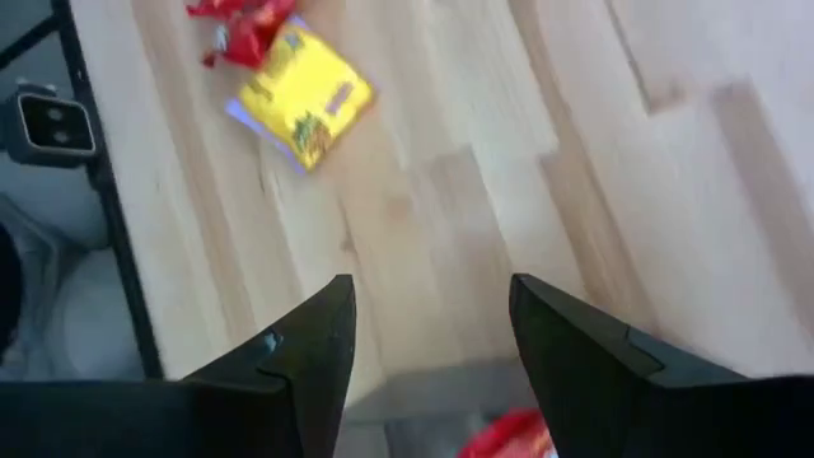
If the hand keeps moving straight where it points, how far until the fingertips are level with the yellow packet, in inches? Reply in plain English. About 6.5in.
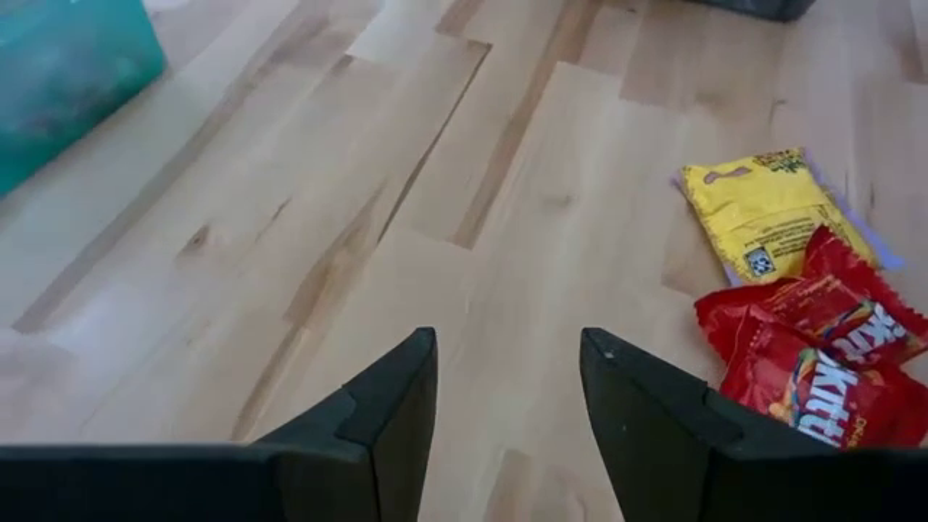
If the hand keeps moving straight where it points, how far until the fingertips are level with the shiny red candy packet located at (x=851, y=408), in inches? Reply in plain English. About 1.7in.
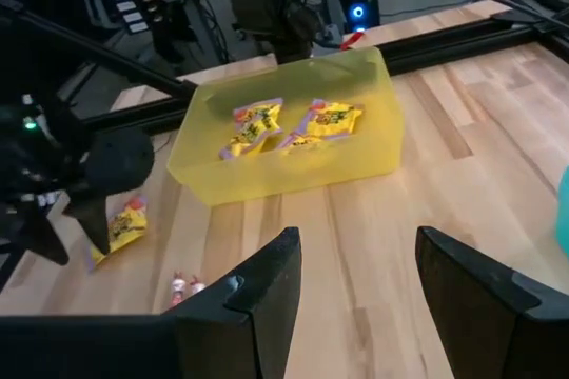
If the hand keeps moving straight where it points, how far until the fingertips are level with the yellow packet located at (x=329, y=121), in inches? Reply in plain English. About 13.9in.
